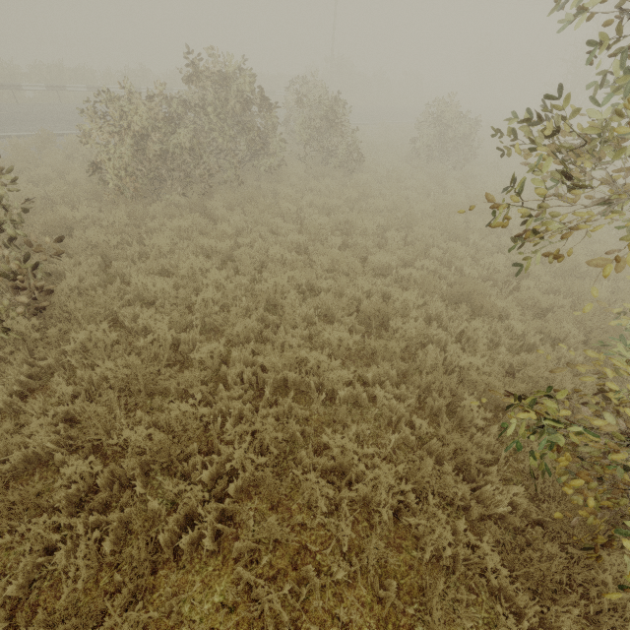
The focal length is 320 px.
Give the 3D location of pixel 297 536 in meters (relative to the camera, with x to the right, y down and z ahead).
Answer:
(-0.19, 2.44, 3.47)

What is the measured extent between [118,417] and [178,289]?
3061 mm

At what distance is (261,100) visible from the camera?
9.55 meters

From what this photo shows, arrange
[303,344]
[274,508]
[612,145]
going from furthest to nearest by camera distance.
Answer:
1. [303,344]
2. [274,508]
3. [612,145]

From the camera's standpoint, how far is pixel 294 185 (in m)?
11.5

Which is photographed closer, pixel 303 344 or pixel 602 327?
pixel 303 344

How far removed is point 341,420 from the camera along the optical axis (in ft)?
14.7

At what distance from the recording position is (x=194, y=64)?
875cm

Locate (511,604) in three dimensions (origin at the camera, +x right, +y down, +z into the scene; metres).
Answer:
(1.93, 2.85, 3.09)

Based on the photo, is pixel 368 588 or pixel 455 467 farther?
pixel 455 467

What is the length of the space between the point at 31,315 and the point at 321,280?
5.07 metres

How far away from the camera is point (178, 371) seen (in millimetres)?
5012

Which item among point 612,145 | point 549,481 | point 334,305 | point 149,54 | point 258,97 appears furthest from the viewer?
point 149,54

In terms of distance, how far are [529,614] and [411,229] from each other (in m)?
8.35

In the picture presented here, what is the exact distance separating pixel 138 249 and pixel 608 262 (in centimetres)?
791

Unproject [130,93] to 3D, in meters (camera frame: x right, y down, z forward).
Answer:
(-4.95, -5.96, 8.45)

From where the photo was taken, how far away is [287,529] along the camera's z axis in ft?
10.5

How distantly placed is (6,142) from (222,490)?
16.5 m

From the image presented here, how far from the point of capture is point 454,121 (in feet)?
46.4

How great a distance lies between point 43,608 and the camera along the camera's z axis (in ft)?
9.43

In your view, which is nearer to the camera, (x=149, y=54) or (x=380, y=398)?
(x=380, y=398)
